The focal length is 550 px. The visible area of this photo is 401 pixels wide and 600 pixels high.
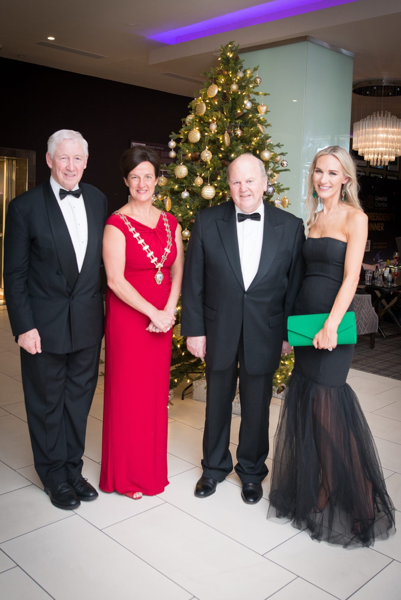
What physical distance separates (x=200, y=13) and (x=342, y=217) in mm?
4833

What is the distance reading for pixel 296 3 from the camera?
6.16 m

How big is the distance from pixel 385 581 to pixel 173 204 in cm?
290

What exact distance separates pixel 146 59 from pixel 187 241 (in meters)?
4.74

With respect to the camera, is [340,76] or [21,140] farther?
[21,140]

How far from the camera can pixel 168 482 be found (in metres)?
3.28

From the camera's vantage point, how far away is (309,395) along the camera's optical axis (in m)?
2.75

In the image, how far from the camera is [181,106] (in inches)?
421

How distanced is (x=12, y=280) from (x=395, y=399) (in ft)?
12.5

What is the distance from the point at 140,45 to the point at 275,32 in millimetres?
1997

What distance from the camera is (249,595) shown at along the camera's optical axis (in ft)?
7.55

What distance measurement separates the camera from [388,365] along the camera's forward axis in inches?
252

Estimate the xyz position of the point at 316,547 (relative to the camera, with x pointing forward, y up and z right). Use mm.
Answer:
(2668, -1193, 561)

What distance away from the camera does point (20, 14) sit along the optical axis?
20.7 ft

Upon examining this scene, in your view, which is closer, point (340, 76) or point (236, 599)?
point (236, 599)

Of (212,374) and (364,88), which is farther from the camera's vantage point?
(364,88)

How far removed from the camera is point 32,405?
288 centimetres

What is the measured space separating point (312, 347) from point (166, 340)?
80 centimetres

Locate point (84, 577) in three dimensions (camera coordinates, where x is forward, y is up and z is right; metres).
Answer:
(2.37, -1.20, -0.50)

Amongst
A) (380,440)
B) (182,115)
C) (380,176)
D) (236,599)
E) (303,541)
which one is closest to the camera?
(236,599)

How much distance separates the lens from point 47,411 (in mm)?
2883

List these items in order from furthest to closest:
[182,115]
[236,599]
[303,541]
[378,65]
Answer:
[182,115], [378,65], [303,541], [236,599]

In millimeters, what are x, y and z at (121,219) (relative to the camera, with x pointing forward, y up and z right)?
(2818, 414, -402)
